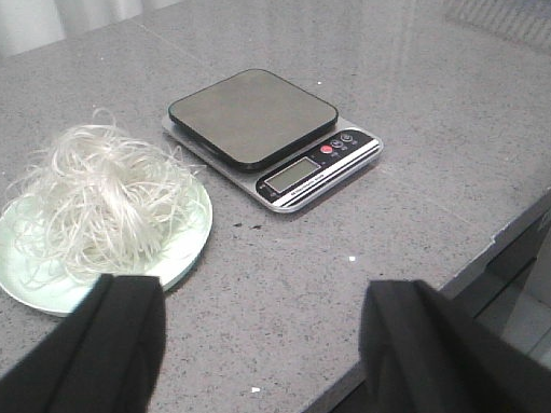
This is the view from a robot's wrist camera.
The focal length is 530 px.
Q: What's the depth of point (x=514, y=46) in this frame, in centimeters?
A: 71.3
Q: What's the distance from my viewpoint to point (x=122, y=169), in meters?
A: 0.412
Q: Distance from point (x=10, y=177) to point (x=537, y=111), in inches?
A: 22.4
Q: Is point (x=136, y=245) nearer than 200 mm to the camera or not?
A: no
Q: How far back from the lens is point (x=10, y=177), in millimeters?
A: 530
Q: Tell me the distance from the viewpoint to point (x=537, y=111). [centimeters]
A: 59.8
